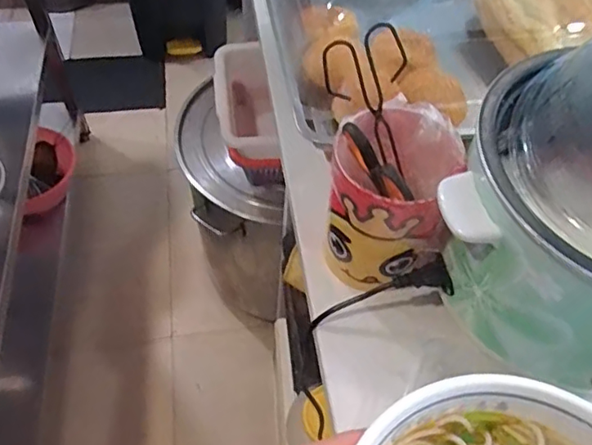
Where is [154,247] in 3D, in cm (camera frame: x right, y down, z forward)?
(-41.3, 7.3, 169.1)

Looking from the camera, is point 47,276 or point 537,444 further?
point 47,276

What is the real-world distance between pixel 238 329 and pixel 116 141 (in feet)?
2.404

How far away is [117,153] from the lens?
1817 millimetres

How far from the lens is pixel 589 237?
0.456 metres

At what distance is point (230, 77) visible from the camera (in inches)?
43.75

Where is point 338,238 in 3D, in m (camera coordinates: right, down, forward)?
(0.043, 0.016, 0.585)

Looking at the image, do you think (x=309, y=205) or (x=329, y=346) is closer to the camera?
(x=329, y=346)

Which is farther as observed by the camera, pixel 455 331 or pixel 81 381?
pixel 81 381

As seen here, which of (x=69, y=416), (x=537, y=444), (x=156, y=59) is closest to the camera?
(x=537, y=444)

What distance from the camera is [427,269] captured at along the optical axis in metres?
0.574

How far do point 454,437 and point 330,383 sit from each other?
0.835ft

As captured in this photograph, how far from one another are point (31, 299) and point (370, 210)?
1.398 meters

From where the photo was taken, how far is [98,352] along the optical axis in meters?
1.529

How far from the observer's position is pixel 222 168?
119.9 centimetres

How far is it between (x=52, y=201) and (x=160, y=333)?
434mm

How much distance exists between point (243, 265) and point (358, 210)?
86.9 cm

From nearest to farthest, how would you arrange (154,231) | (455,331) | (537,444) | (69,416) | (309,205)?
(537,444), (455,331), (309,205), (69,416), (154,231)

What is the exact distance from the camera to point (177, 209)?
5.626ft

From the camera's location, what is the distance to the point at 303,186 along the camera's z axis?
0.686 m

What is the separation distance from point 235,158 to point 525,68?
0.641m

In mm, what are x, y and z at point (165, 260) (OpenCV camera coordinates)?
(-371, 108, 1643)

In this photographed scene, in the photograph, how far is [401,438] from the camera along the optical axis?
0.339 m
